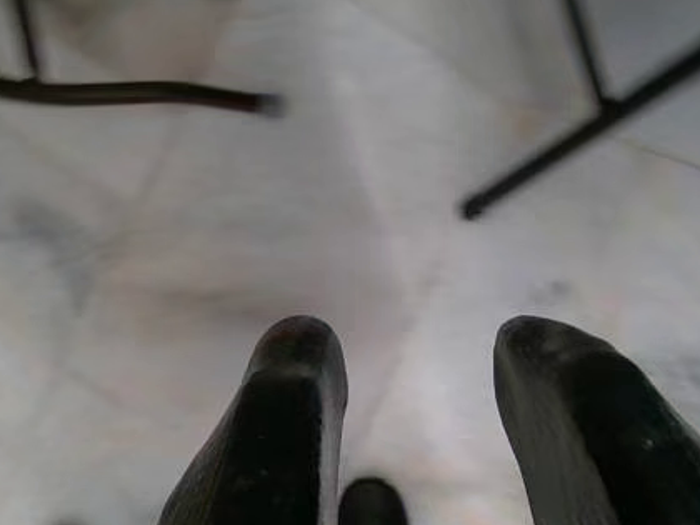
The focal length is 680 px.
Identify the one closer to the camera: the surface at (x=77, y=412) or the surface at (x=632, y=402). Answer in JSON. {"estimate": "surface at (x=632, y=402)"}
Estimate depth: the surface at (x=437, y=250). (in inches) Answer in JSON. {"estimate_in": 25.9}
How far off is the surface at (x=420, y=289) from whoever took this picture? (in inches) Answer in JSON. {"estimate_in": 25.6}
Checking: how far is the surface at (x=437, y=250) from the surface at (x=77, y=412)? (in inches) Answer in JSON. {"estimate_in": 15.4}
